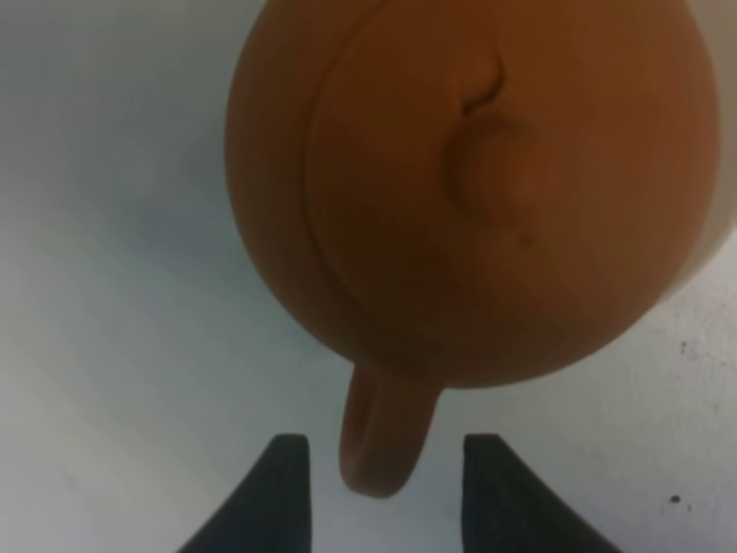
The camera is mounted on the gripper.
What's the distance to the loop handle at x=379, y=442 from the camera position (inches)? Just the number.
5.1
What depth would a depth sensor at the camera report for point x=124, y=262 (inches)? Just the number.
7.6
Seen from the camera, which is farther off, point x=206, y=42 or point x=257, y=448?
point x=257, y=448
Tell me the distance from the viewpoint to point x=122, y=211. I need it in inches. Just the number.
7.4
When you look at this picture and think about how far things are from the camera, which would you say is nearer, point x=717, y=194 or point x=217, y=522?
point x=217, y=522
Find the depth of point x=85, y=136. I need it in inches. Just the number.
7.2
